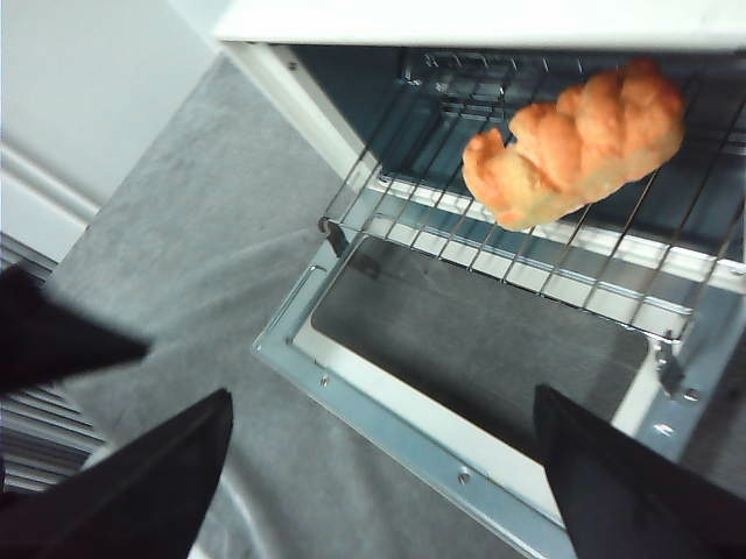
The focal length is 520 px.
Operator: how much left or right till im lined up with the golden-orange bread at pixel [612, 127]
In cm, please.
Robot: It's 10.5cm to the right.
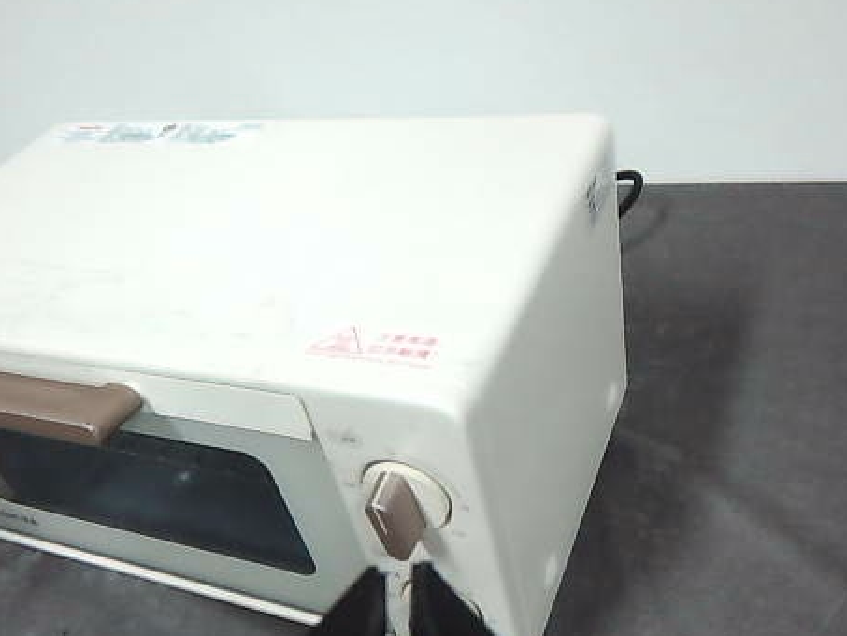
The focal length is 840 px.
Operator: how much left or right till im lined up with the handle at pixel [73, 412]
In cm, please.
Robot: It's 12.7cm to the left.
